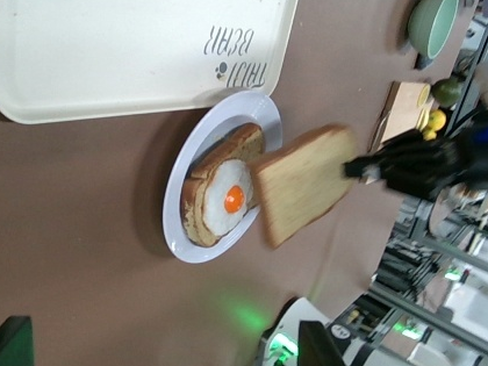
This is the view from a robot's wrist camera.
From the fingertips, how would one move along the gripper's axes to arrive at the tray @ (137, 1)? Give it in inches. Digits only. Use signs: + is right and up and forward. [-1.5, 7.5, 9.3]
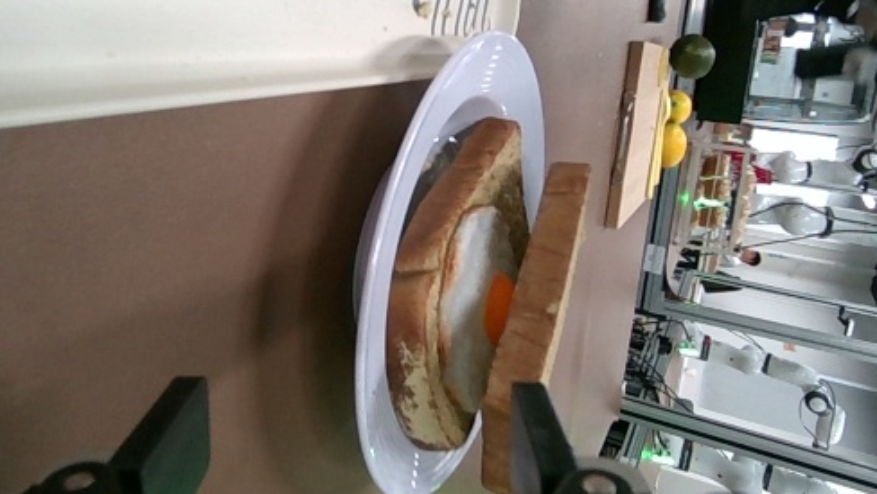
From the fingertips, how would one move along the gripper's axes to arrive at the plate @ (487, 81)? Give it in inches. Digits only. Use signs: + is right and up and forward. [1.9, 3.5, 6.6]
